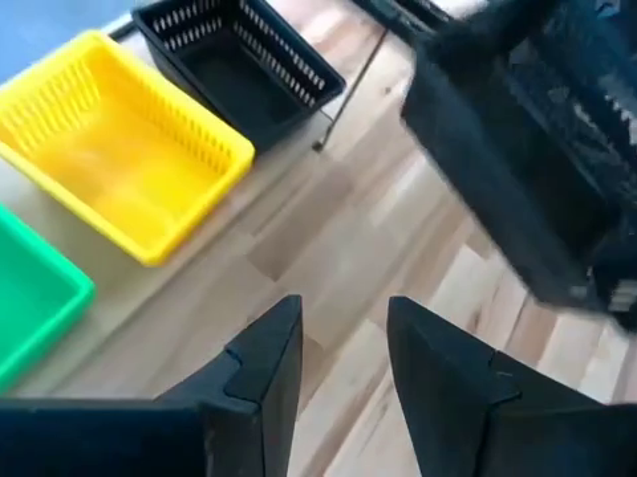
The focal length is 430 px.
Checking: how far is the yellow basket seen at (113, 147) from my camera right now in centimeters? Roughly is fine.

35 centimeters

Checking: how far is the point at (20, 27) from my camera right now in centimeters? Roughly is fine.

139 centimeters

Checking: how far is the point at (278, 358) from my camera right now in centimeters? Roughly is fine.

7 centimeters

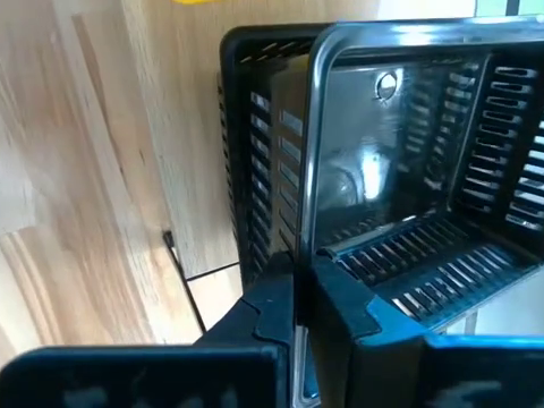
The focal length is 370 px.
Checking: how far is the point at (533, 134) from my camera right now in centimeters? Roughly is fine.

18 centimeters

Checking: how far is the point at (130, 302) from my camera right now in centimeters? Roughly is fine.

24 centimeters

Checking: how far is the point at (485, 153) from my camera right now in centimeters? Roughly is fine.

20 centimeters

